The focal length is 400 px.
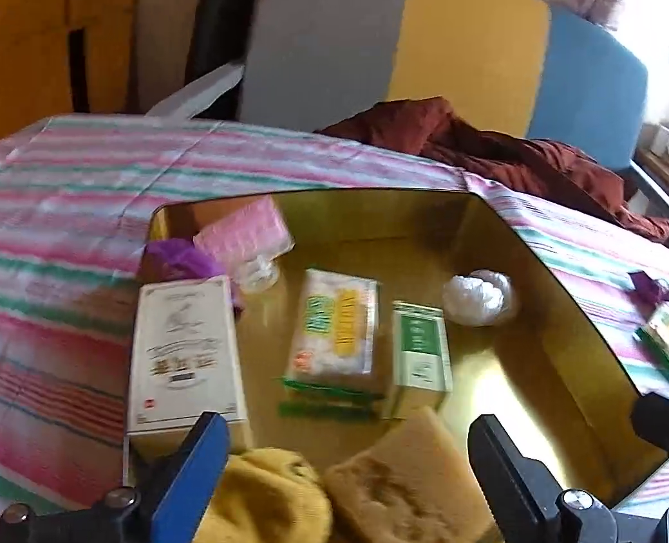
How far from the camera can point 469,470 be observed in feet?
0.499

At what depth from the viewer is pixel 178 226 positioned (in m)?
0.281

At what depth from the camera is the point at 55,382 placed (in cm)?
20.0

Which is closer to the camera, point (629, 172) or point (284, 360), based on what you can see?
point (284, 360)

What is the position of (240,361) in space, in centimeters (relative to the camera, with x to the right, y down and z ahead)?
(-5.8, 5.5, 23.5)

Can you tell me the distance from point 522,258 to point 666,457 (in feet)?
0.605

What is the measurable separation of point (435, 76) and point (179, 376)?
0.952m

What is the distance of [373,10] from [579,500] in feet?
3.402

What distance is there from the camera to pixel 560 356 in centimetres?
25.0

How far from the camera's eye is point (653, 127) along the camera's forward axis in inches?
42.65

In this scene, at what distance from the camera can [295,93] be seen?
3.093 ft

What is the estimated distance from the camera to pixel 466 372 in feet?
0.813

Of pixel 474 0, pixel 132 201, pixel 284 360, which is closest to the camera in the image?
pixel 284 360

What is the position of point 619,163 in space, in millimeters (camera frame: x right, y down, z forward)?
(823, -340, 909)

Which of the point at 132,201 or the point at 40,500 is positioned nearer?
the point at 40,500

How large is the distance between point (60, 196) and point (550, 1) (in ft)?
4.186

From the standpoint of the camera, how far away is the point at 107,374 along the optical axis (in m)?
0.214

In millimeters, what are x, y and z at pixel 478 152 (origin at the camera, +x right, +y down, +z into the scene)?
(240, -205, 617)

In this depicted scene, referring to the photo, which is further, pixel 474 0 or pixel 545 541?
pixel 474 0

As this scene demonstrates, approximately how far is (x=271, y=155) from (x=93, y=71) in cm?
88.5

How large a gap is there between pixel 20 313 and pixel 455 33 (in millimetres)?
1015

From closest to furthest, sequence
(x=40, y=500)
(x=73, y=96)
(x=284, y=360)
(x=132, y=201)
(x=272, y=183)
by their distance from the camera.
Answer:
1. (x=40, y=500)
2. (x=284, y=360)
3. (x=132, y=201)
4. (x=272, y=183)
5. (x=73, y=96)

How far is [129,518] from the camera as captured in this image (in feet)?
0.200
